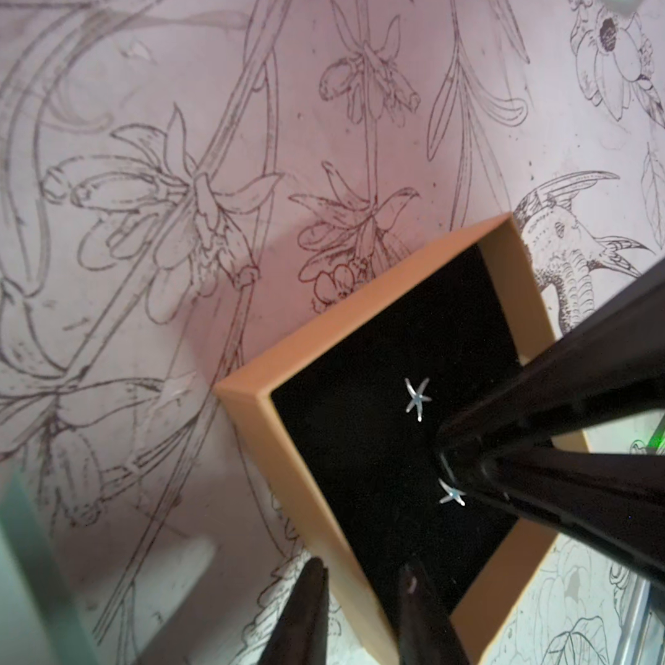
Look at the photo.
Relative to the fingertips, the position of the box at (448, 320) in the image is higher.
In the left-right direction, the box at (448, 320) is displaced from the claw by 1.0 in right.
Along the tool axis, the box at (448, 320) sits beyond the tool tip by 2.2 in.
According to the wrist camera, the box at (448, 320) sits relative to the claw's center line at 1.5 in up.
